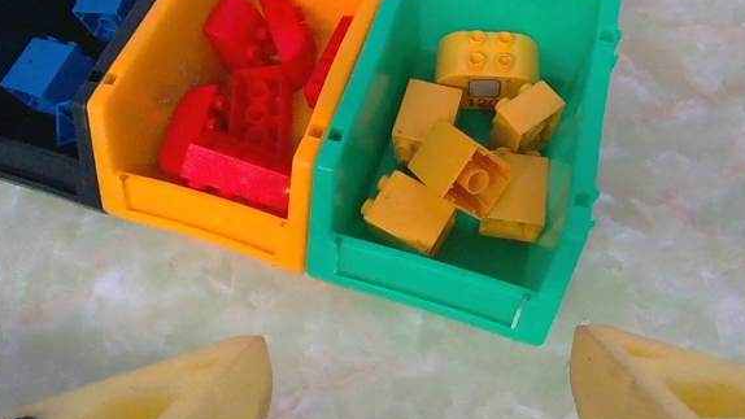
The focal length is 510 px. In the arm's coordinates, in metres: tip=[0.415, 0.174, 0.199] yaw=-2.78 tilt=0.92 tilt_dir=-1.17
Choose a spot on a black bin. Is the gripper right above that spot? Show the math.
Black bin: pixel (43, 169)
Spot straight below the gripper: (441, 397)
Gap right in the image ≈ -0.216 m
Gap up in the image ≈ 0.118 m
Image right, in the arm's axes = (cos(yaw), sin(yaw)) = (cos(-2.78), sin(-2.78)) = (-0.935, -0.354)
Image up, in the arm's axes = (-sin(yaw), cos(yaw)) = (0.354, -0.935)
Move = gap right × image right + gap up × image up = -0.216 × (-0.935, -0.354) + 0.118 × (0.354, -0.935) = (0.244, -0.034) m
Goal = tip + move = (0.415, 0.174) + (0.244, -0.034) = (0.659, 0.140) m
Length of the move = √(0.244² + (-0.034)²) = 0.246 m
Lined up (within 0.02 m)? 0.246 ≥ 0.02, so no
